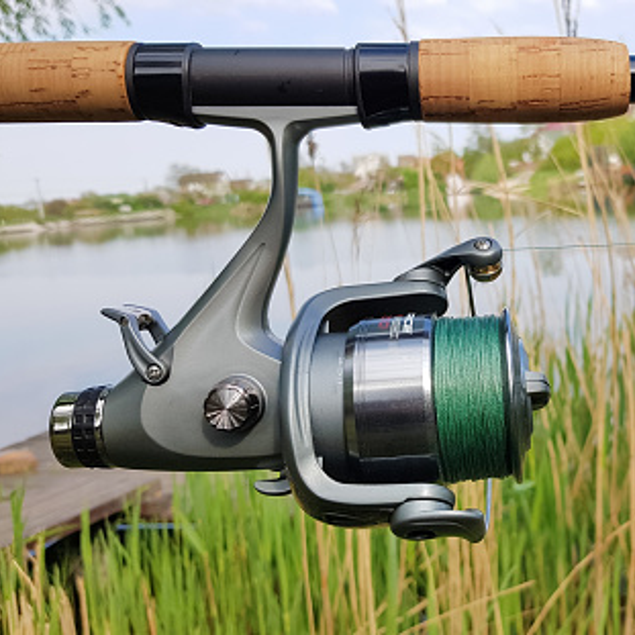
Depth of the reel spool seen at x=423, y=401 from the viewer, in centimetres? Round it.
The z-distance from the camera to the reel spool seen at x=423, y=401 is 43 centimetres.

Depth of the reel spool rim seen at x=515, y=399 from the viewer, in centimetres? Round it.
The z-distance from the camera to the reel spool rim seen at x=515, y=399 is 43 centimetres.

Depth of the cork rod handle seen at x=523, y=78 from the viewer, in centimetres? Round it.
The z-distance from the camera to the cork rod handle seen at x=523, y=78 is 47 centimetres.

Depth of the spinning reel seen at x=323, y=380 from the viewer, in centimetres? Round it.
The z-distance from the camera to the spinning reel seen at x=323, y=380 is 43 centimetres.

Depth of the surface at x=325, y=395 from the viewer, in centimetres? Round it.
The z-distance from the camera to the surface at x=325, y=395 is 43 centimetres.

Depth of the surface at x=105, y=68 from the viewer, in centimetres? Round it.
The z-distance from the camera to the surface at x=105, y=68 is 44 centimetres.

